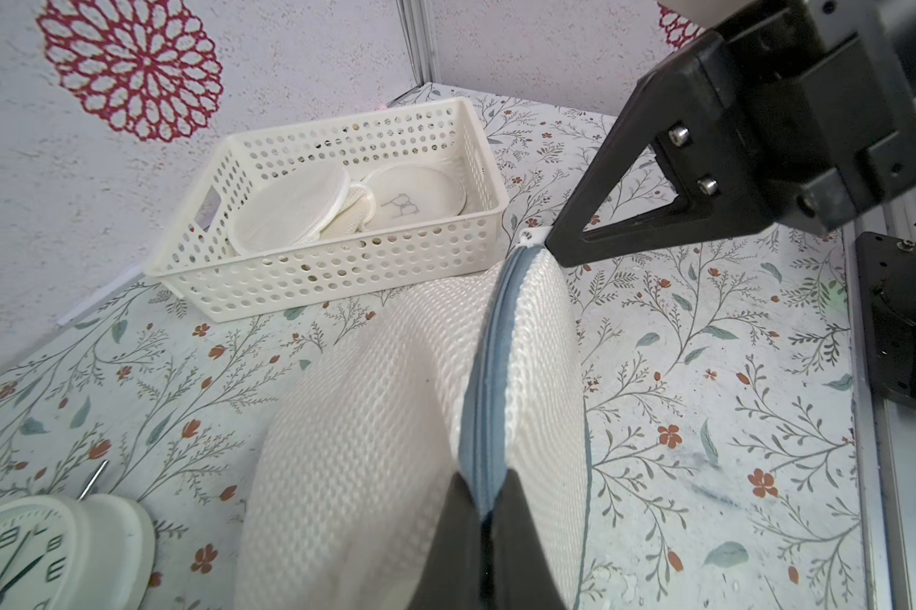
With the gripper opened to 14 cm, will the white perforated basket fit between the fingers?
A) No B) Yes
A) No
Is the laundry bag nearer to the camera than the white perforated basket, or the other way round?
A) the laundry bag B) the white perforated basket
A) the laundry bag
